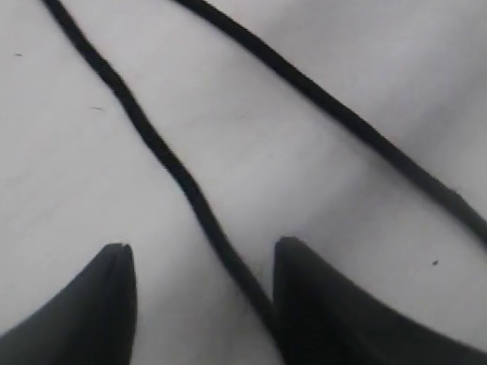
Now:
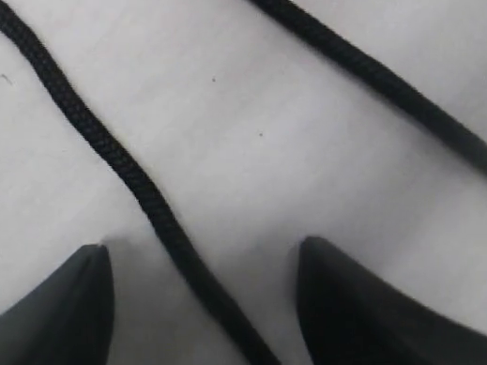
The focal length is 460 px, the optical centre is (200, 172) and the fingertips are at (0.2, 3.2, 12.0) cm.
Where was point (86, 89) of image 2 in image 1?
[154, 117]
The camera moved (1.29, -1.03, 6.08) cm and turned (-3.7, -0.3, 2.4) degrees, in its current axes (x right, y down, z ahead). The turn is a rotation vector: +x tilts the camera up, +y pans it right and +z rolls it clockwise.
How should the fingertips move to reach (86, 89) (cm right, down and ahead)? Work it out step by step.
In image 1: (154, 117)
Lens distortion: small
Corrected for the turn = (154, 117) rotated by (3.7, 0.3, -2.4) degrees = (153, 89)
Shift in x = 153 - 86 = 67 px
Pixels from centre = 153 - 200 = -47 px
Depth = (focal length · move right - pixels from centre · move ahead) / shift = (460 · 1.29 - (-47) · 6.08) / 67 = (593.4 - (-285.76)) / 67 = 879.16 / 67 = 13.1 cm
Right of the camera = (x - centre x) · depth / focal length = (86 - 200) · 13.1 / 460 = -3.2 cm
Down from the camera = (y - centre y) · depth / focal length = (89 - 172) · 13.1 / 460 = -2.4 cm
From the fingertips = (right, down, depth) - fingertips = (-3.2, -2.4, 13.1) - (0.2, 3.2, 12.0) = (-3.4, -5.6, 1.1) cm
Would closing now pinch that exact spot? no
